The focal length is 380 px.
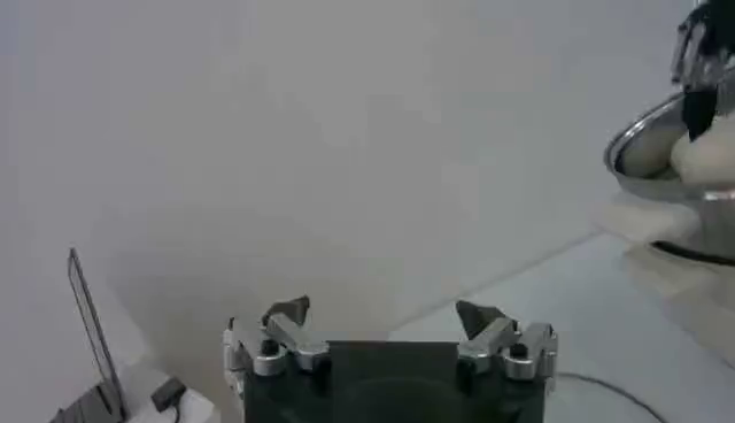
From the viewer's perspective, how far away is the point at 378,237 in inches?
28.98

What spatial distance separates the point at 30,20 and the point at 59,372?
0.817 meters

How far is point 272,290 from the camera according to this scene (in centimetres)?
80.7

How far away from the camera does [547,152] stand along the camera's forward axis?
0.643 metres

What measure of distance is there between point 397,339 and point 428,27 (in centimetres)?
57.3

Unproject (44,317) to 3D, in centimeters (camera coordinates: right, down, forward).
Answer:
(-76.0, 25.1, 89.2)

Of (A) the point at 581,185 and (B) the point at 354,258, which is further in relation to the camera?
(B) the point at 354,258

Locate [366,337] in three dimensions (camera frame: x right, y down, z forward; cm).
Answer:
(0.4, 27.0, 81.6)

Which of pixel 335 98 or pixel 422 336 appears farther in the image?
pixel 422 336

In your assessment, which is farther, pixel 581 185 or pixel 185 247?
pixel 185 247

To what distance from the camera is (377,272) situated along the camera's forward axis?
76.1cm

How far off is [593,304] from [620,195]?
0.257 metres

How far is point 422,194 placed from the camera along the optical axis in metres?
0.697

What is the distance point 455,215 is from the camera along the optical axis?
70.2cm

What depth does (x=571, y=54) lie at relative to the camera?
58.8 cm

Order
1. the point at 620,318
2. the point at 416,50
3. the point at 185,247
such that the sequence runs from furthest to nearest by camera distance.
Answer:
the point at 185,247 > the point at 416,50 > the point at 620,318

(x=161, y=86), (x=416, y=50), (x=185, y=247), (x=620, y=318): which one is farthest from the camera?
(x=185, y=247)

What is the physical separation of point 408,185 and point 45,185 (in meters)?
0.741

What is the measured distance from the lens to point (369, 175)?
27.43 inches

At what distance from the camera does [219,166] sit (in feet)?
2.378

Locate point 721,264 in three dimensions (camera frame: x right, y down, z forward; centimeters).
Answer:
(27.1, 4.0, 28.7)

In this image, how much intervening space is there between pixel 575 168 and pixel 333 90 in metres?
0.437

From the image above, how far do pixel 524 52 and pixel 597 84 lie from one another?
0.128 meters
